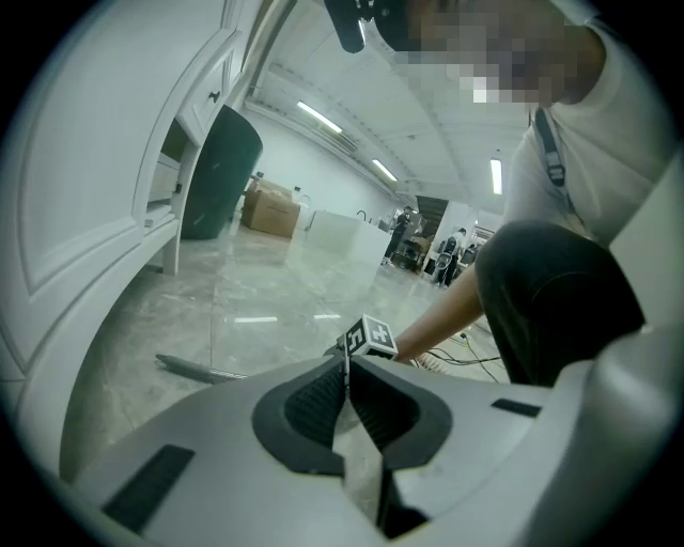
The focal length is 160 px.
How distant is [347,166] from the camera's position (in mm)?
4649

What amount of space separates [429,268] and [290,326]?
476.0cm

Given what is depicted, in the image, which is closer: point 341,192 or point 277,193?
point 277,193

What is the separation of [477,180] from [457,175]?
573 millimetres

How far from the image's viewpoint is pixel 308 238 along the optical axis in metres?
2.776

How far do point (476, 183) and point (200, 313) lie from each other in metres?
5.269

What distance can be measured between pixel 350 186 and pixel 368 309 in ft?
17.102

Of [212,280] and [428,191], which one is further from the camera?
[428,191]

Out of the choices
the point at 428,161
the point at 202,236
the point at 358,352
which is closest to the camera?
the point at 358,352

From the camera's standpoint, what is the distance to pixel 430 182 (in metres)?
4.123

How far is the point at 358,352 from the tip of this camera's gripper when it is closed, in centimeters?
14.1

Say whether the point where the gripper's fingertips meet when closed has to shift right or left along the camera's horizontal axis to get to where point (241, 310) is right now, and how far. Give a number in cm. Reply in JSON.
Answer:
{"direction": "left", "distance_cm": 33.1}

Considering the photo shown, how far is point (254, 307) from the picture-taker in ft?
1.606

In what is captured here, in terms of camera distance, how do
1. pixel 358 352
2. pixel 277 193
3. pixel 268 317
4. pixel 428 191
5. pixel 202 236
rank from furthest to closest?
pixel 428 191 > pixel 277 193 > pixel 202 236 > pixel 268 317 > pixel 358 352

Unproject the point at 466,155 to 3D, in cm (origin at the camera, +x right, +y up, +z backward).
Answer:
(254.2, 252.1, -245.8)

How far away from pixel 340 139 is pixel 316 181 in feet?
4.471

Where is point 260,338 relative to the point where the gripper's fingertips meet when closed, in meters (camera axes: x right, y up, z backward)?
(-0.232, -0.113, -0.270)

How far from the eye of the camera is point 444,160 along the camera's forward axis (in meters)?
3.014

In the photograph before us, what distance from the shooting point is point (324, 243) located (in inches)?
106.46

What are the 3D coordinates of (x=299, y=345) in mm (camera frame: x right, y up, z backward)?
(-127, -197, -418)

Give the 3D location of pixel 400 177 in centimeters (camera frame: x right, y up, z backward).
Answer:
(172.5, 307.5, -452.1)

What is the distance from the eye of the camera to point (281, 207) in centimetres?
181.4

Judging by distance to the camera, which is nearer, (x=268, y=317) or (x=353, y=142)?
(x=268, y=317)

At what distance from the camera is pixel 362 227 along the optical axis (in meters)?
2.201

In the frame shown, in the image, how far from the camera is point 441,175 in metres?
3.666

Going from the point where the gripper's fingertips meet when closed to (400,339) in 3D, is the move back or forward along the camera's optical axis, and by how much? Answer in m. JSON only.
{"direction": "forward", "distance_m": 0.200}

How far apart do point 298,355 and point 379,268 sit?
2.320 m
